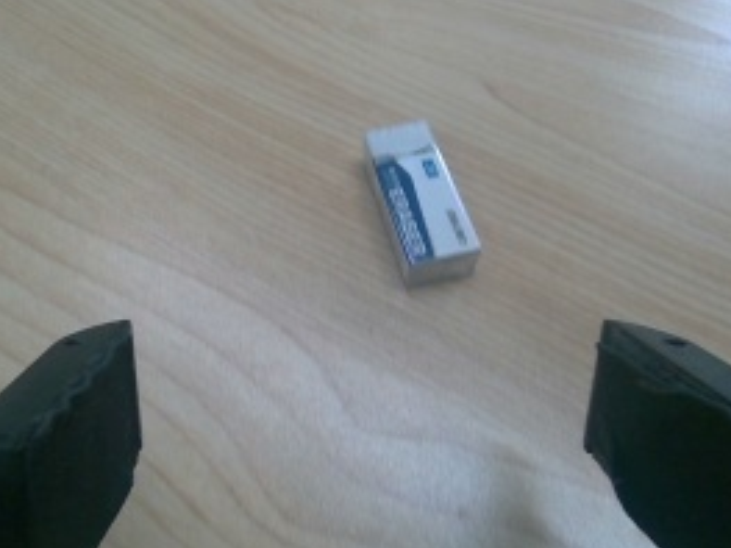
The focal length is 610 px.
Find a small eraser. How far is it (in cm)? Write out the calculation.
Pixel: (423, 212)
Endpoints: (385, 214), (456, 190)
Apparent span = √((456 - 385)² + (214 - 190)²) = 75 px
Actual span ≈ 1.9 cm
Depth = focal length × actual span / apparent span = 610 × 1.9 / 75 = 15.5 cm
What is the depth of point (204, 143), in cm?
17.7
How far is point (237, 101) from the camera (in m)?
0.184
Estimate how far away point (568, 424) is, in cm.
13.2
